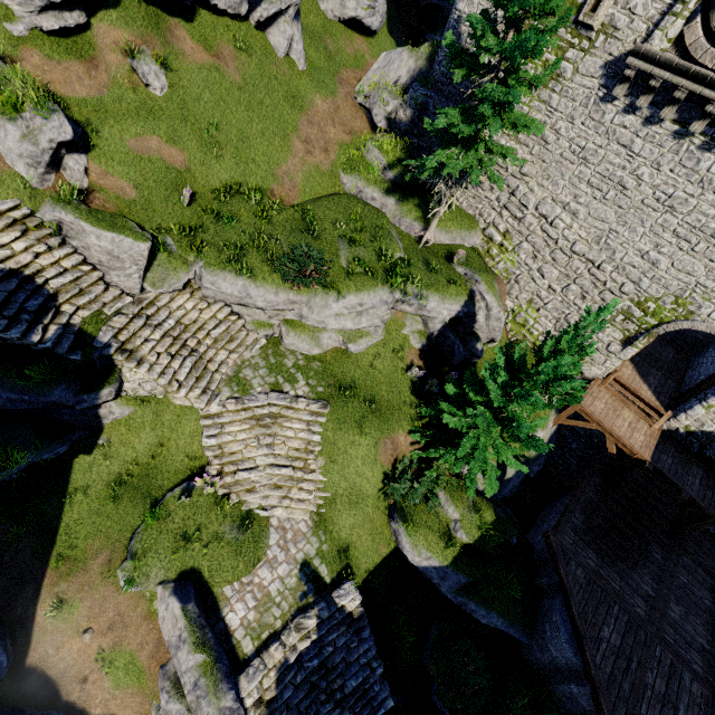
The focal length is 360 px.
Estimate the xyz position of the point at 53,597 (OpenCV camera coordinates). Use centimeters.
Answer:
(-855, 673, 1004)

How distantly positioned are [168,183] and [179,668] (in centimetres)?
1486

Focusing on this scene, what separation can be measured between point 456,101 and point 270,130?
8.49 metres

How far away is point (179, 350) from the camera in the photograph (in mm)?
12008

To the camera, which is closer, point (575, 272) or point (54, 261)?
point (54, 261)

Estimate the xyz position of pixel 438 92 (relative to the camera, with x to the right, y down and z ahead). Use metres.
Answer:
(3.75, -12.29, 16.56)

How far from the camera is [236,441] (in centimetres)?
1209

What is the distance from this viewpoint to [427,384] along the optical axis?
48.8 feet

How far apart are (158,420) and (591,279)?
1748 centimetres

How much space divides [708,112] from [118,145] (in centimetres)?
1875

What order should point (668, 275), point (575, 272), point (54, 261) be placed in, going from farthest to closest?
point (575, 272) > point (668, 275) > point (54, 261)

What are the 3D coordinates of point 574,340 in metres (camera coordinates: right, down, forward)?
(5.56, -0.44, 9.15)

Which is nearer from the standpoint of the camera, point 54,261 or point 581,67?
point 54,261

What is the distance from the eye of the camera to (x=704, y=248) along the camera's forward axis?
40.8ft

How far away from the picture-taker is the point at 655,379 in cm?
1658

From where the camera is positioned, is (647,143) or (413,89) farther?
(413,89)

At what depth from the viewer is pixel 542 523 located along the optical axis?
16531 mm

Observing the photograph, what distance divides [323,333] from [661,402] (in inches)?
589

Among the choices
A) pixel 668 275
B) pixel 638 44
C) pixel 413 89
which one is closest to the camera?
pixel 638 44

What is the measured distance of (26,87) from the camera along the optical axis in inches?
401

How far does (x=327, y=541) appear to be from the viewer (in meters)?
12.1

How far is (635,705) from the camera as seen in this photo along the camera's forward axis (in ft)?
33.8

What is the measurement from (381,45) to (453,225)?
14.0 meters
